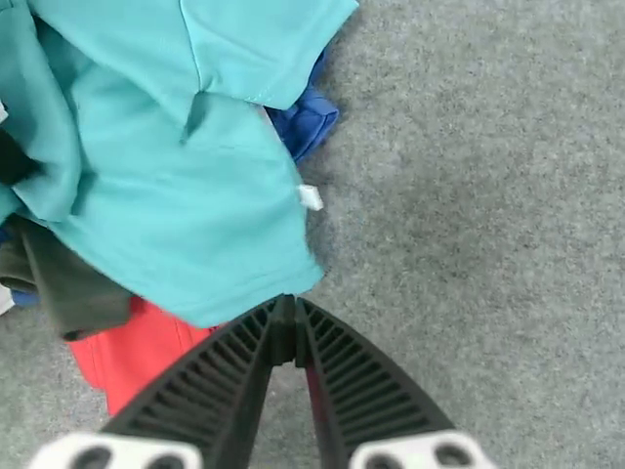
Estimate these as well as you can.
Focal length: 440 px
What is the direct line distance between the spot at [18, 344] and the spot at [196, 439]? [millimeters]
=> The distance is about 241 millimeters.
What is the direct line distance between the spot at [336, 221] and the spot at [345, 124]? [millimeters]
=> The distance is about 66 millimeters.
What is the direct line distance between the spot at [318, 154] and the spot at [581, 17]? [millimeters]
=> The distance is about 224 millimeters.
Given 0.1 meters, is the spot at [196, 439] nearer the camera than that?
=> Yes.
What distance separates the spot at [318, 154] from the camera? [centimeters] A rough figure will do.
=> Approximately 29 centimeters.
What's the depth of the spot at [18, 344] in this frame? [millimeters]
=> Its depth is about 260 millimeters.
